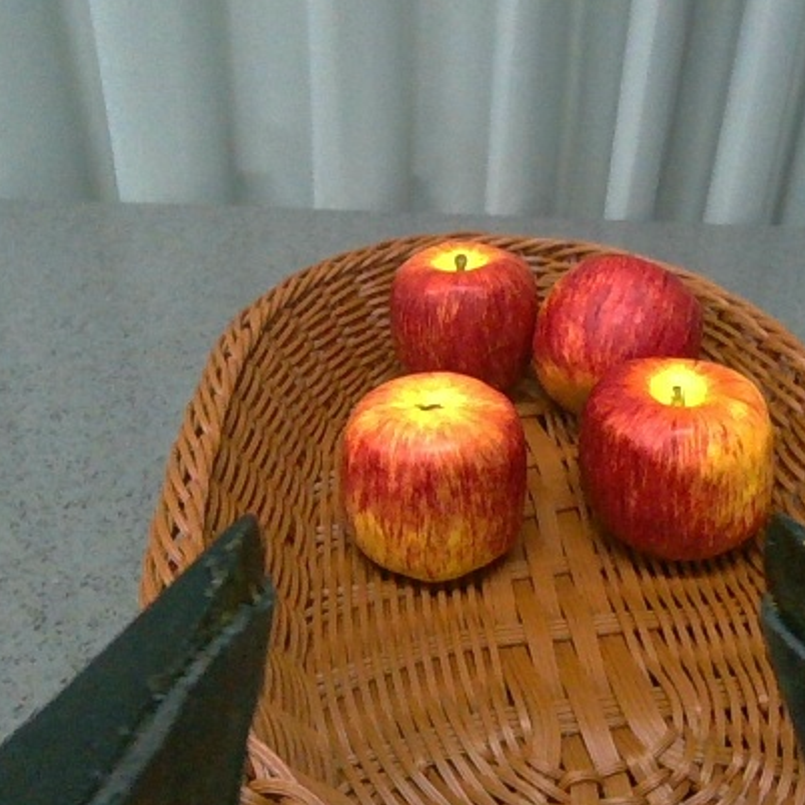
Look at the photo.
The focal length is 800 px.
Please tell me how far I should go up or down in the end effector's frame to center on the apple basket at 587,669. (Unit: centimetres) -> down by 14.2
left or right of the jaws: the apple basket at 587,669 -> right
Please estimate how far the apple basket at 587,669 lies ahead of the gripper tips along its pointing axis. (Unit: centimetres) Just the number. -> 9.2
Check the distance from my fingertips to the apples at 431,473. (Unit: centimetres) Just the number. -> 14.9
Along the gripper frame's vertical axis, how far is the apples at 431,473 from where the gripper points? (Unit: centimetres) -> down by 8.7
